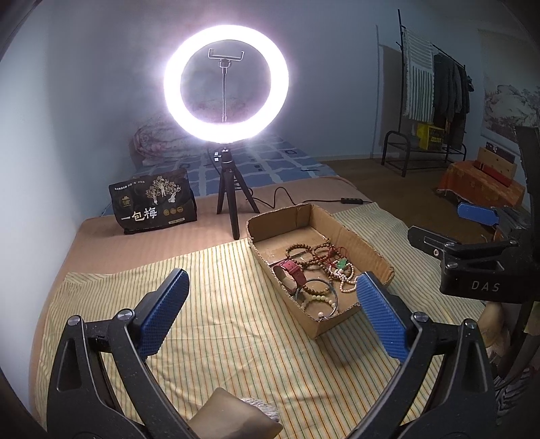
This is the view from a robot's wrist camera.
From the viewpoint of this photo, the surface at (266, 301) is 33 centimeters away.
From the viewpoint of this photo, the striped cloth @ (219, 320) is 29 centimeters away.
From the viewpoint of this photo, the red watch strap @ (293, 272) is 31 centimeters away.
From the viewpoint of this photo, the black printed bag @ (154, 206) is 49 centimeters away.
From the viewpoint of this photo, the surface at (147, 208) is 48 centimeters away.
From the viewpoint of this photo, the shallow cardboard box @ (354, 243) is 37 centimeters away.
